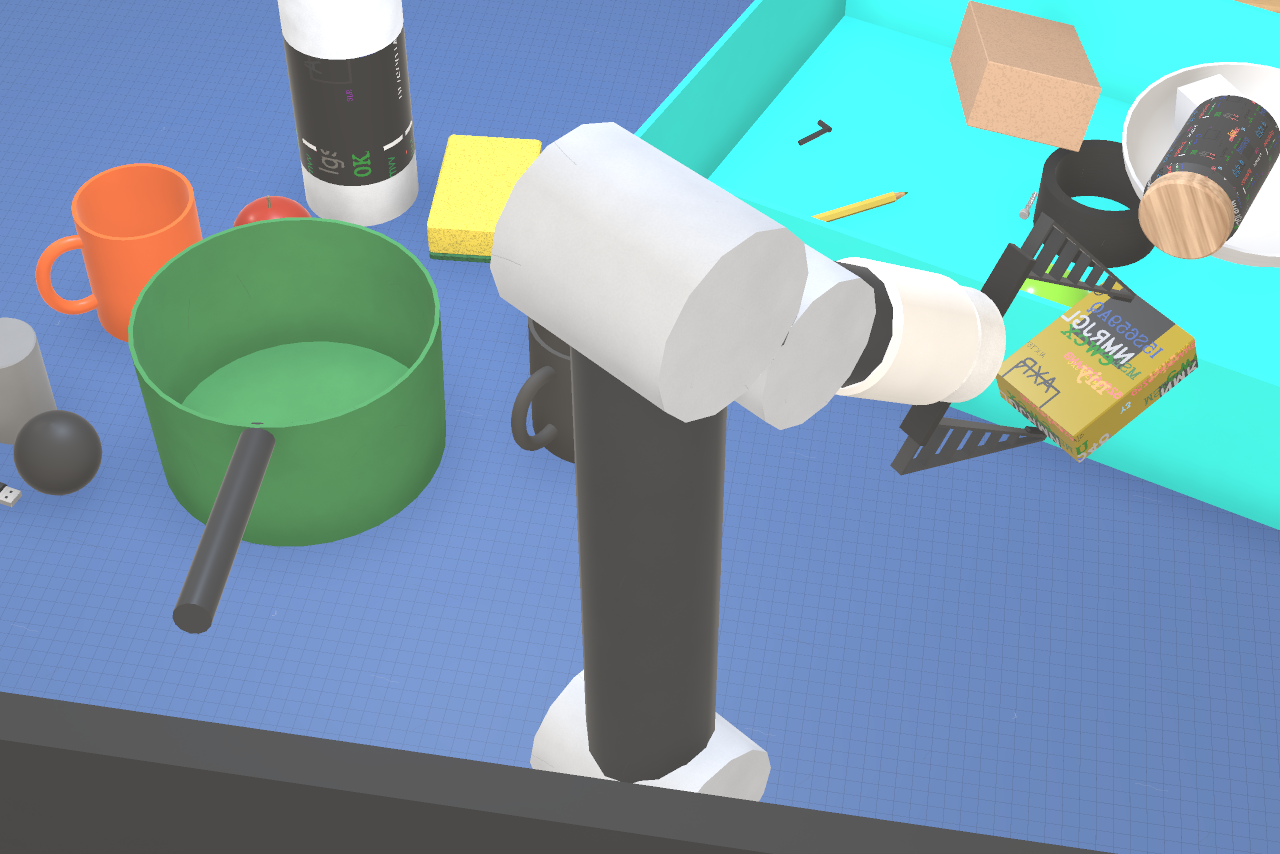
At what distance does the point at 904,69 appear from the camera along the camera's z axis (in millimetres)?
1672

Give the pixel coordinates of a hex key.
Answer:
(817, 133)

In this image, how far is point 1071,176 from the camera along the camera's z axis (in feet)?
5.052

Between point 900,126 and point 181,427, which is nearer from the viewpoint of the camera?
point 181,427

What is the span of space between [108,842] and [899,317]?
448 millimetres

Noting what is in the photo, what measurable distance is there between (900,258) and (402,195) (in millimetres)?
412

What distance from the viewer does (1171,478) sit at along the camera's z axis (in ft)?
4.399

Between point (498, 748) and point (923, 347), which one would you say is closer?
point (923, 347)

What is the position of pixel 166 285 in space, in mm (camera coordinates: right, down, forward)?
(-315, -94, 1329)

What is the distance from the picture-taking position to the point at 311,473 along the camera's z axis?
1256mm

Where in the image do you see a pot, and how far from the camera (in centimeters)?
(285, 361), 142.1 centimeters

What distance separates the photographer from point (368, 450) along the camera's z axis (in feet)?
4.147

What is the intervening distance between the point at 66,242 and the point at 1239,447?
80.4 centimetres

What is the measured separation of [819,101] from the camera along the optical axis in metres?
1.641

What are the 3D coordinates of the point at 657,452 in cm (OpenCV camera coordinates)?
(0.7, 1.0, 77.5)

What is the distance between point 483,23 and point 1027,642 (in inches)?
30.28

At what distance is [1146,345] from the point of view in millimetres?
1138

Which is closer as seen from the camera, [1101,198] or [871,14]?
[1101,198]

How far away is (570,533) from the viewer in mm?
1316
